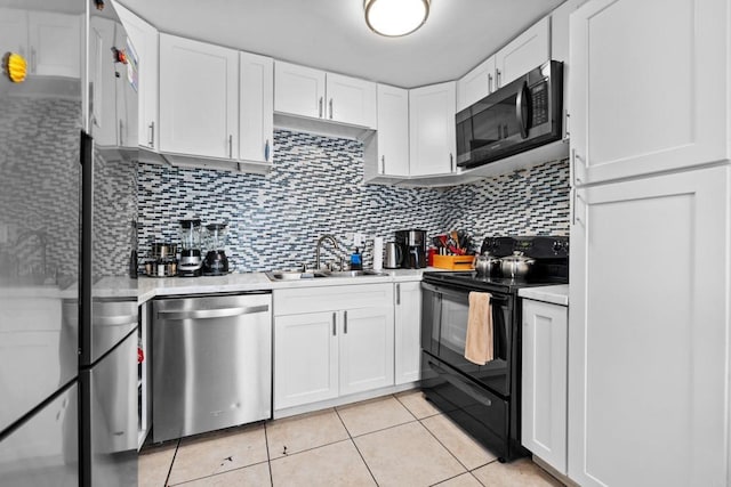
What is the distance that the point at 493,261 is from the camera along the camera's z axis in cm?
213

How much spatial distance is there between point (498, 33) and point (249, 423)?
9.53 feet

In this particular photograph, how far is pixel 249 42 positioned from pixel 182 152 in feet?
2.77

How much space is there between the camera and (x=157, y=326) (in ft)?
5.88

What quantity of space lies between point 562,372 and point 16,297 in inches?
70.1

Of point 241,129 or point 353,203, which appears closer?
point 241,129

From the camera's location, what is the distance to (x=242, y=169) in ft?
8.27

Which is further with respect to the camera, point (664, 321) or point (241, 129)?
point (241, 129)

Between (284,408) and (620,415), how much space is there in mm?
1759

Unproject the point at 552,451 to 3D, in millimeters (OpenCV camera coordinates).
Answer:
(842, 937, 1501)

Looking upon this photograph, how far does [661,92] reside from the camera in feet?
3.61

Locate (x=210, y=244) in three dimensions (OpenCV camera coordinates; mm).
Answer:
(-1148, 8, 2471)

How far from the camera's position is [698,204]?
3.31 ft

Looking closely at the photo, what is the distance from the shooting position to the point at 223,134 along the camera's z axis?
2.20 metres

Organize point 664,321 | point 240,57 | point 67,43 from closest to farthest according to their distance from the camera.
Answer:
point 67,43 < point 664,321 < point 240,57

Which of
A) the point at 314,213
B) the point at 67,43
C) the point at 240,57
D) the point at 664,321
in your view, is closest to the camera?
the point at 67,43

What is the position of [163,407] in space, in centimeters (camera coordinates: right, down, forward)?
(-109, 89, 181)

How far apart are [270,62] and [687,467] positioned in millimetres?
2887

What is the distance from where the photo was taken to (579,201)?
1.38 metres

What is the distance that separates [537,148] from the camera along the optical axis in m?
1.94

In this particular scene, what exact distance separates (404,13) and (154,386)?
235 centimetres

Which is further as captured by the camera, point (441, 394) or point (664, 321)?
point (441, 394)

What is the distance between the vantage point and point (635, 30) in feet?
3.83
